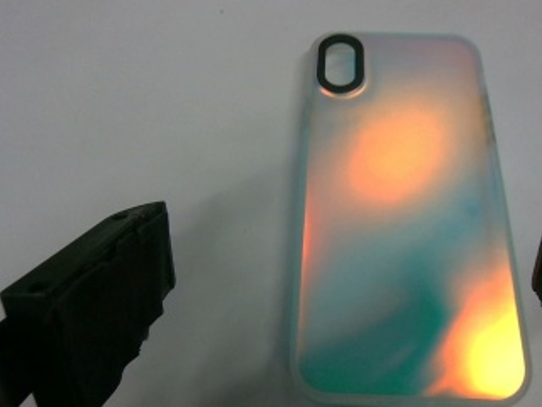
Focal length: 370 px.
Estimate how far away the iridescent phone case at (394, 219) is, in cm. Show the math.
Real size ≈ 8.3 cm
Opposite edges: (290, 219), (508, 219)
Size in the image = 508 - 290 = 218 px
Distance from the camera = focal length · real size / size in the image = 370 · 8.3 / 218 = 14.1 cm
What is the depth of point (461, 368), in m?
0.118
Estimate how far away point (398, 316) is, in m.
0.123
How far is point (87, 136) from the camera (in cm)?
15.3
